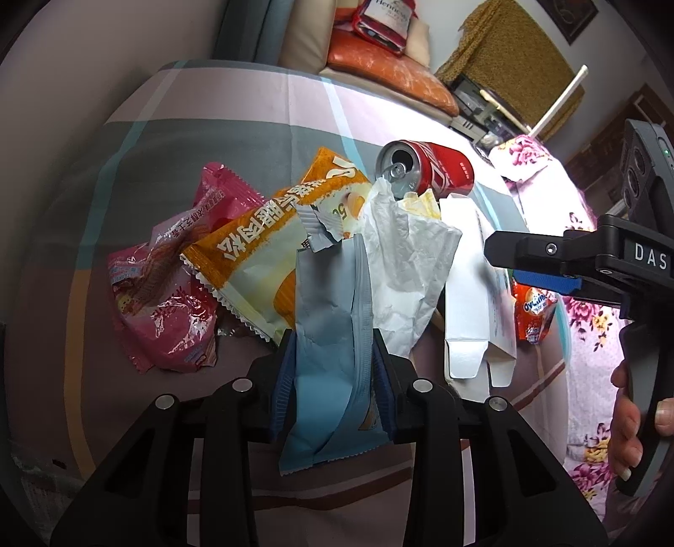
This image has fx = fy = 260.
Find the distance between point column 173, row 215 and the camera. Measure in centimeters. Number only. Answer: 14.2
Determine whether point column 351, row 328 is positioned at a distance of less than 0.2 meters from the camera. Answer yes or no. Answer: Yes.
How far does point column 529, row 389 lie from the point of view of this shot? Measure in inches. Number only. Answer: 7.8
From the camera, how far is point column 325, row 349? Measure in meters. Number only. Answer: 0.104
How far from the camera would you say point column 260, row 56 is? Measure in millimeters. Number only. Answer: 565
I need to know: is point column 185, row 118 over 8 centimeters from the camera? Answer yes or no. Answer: Yes.
